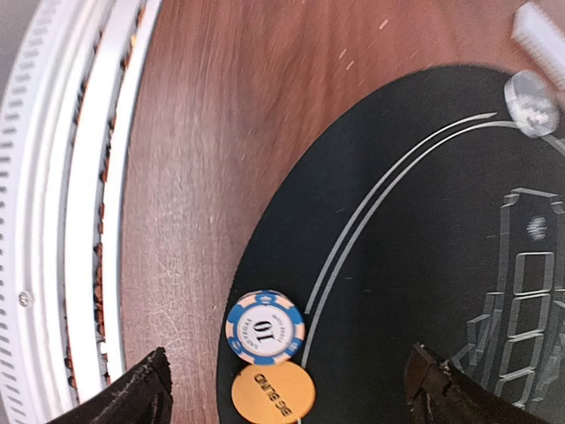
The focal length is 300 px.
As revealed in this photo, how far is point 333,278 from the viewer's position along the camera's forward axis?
16.7 cm

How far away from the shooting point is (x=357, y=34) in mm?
186

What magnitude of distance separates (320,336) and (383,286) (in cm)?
4.8

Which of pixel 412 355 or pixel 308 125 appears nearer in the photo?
pixel 412 355

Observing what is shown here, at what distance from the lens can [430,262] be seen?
0.572 ft

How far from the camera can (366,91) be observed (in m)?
0.182

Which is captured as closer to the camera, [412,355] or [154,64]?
[412,355]

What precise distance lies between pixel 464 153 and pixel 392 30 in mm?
106

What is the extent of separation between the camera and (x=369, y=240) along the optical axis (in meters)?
0.171

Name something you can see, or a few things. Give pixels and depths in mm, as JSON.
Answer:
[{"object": "round black mat", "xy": [424, 230], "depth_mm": 175}, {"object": "blue-and-white striped poker chip", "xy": [266, 328], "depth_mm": 144}, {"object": "orange big blind button", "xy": [272, 392], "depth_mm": 154}]

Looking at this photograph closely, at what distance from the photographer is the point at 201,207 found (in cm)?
16.5

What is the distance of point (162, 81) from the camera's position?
170mm

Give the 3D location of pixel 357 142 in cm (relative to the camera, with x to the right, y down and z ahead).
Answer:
(4.3, -4.1, 17.5)

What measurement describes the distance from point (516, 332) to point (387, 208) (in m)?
0.159

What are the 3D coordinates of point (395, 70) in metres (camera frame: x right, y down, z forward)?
(0.077, -0.098, 0.186)

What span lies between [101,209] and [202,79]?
103mm

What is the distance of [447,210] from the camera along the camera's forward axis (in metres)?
0.179

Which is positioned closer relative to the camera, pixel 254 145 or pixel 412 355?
pixel 412 355
